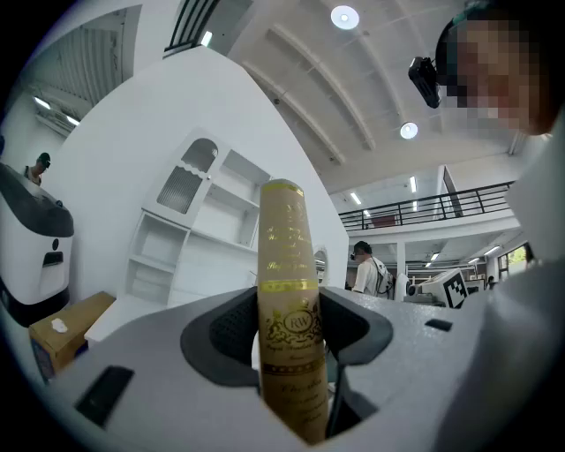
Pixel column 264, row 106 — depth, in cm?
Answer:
150.7 cm
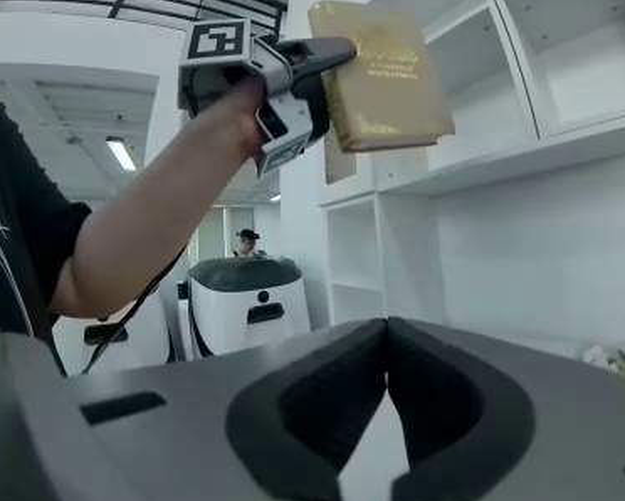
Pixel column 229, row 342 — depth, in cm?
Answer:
110.2 cm
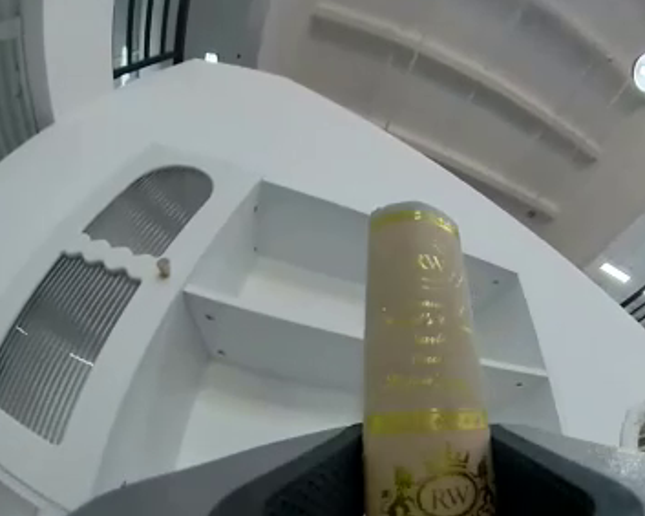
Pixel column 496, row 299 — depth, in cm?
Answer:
66.0 cm
